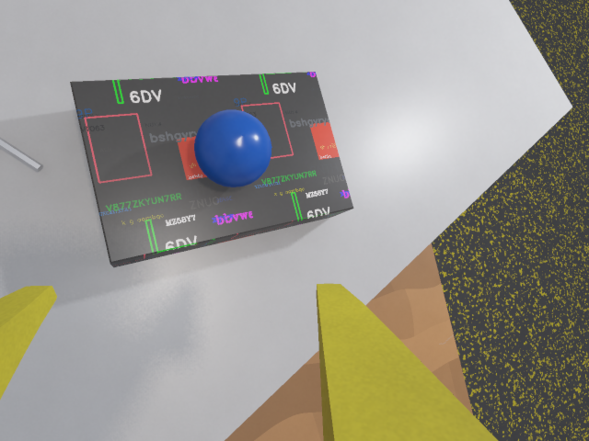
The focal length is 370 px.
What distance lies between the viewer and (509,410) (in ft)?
3.702

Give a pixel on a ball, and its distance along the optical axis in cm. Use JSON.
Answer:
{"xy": [233, 148], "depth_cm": 17.6}

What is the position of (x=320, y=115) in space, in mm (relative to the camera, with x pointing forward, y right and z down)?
(244, 17, -69)

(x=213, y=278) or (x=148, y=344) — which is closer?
(x=148, y=344)

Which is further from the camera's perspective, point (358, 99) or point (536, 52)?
point (536, 52)

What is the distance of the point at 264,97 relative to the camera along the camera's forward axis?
23.0 cm

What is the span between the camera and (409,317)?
28.0cm

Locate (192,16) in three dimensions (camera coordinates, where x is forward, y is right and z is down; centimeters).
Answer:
(25.7, -7.0, -14.1)

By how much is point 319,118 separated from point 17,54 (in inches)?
7.03

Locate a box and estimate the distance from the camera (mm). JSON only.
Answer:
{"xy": [167, 176], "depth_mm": 199}

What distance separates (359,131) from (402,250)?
9.9cm

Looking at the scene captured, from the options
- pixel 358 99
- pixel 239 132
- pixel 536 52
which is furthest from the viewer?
pixel 536 52

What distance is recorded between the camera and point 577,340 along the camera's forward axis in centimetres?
130.0

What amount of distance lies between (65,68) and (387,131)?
8.98 inches

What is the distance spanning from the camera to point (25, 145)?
205 mm

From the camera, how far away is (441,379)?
281mm

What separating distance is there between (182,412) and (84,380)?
5.5 centimetres

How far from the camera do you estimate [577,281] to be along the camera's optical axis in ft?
4.453

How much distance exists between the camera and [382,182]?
0.962ft
